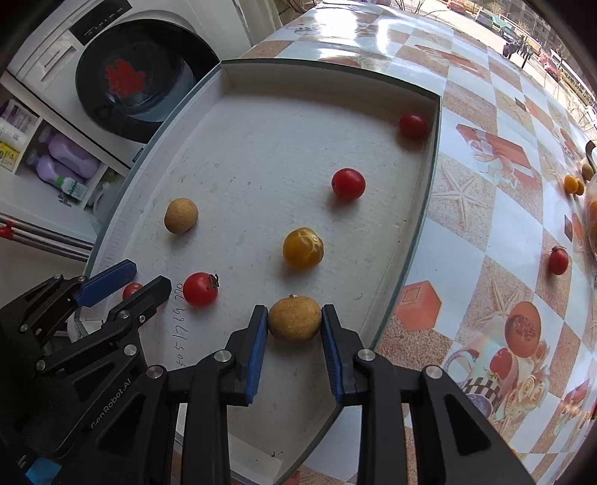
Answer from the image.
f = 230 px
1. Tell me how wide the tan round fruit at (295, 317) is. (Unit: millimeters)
27
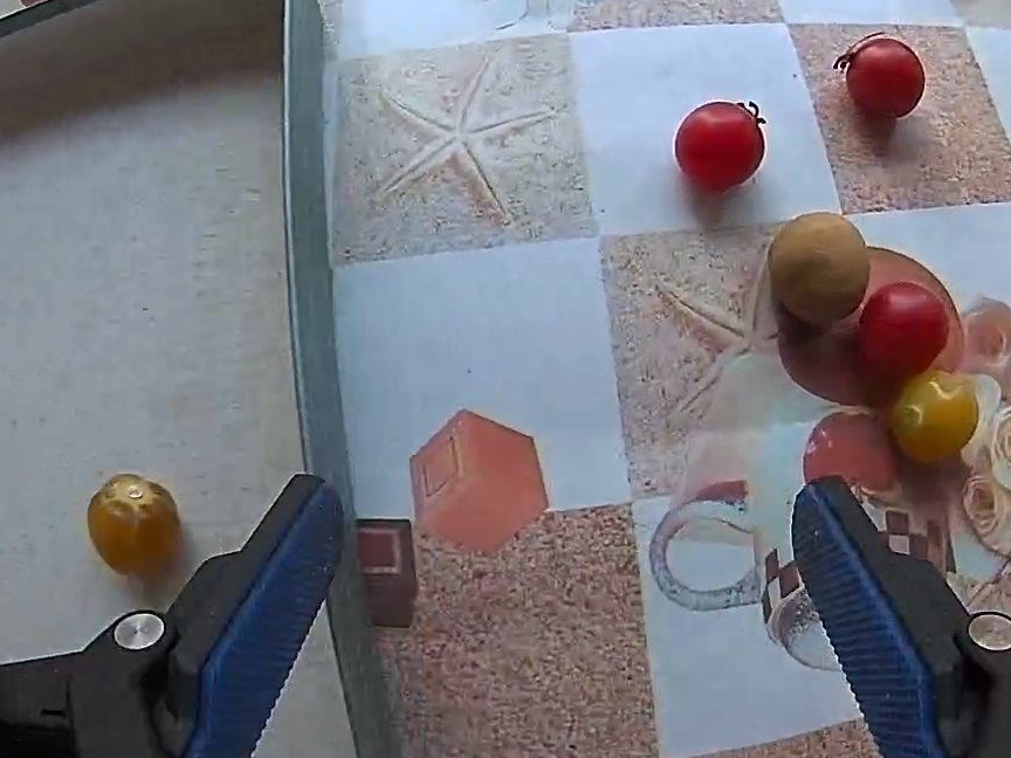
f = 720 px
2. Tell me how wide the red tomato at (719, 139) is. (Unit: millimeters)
22
